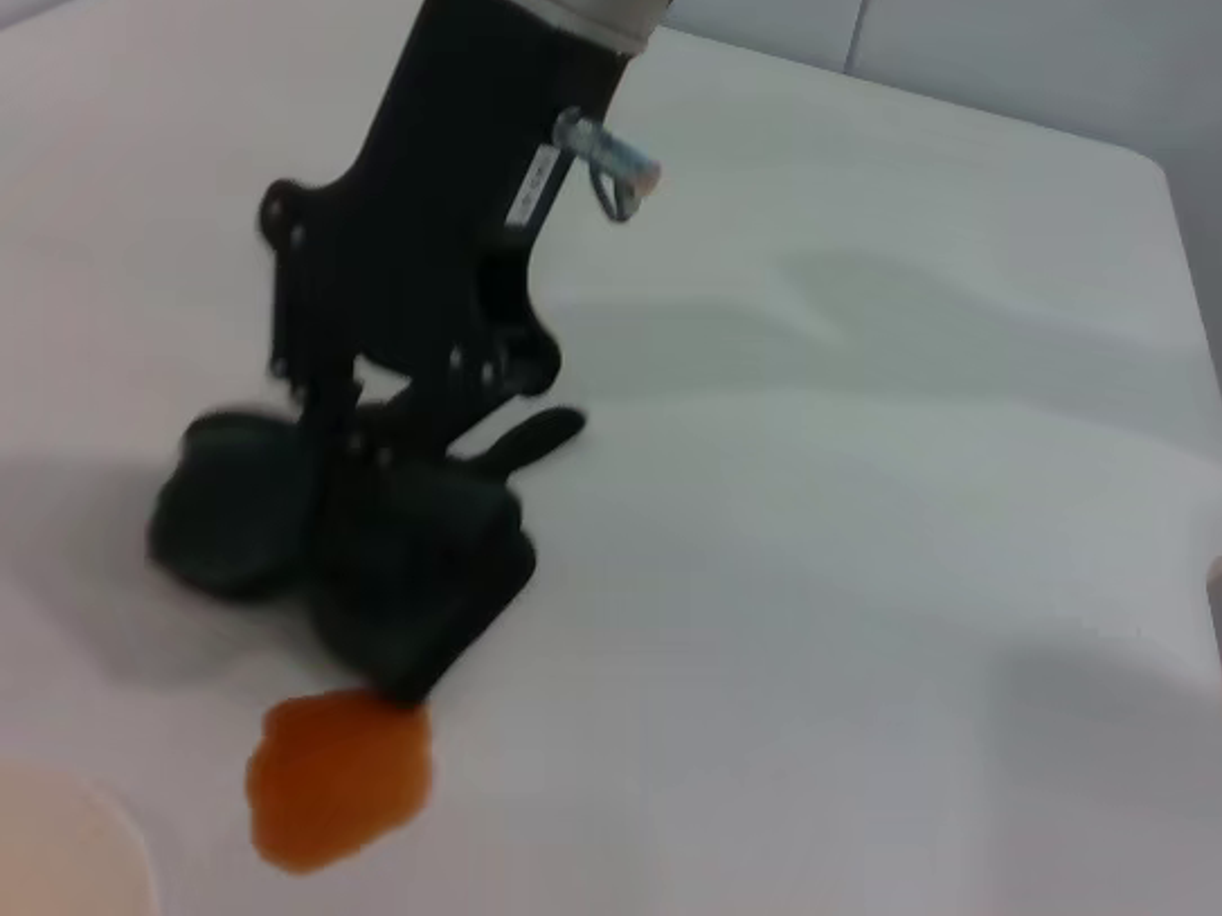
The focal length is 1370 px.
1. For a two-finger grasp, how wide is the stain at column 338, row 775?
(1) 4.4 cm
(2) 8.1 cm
1
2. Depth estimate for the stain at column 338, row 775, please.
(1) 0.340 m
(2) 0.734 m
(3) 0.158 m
1
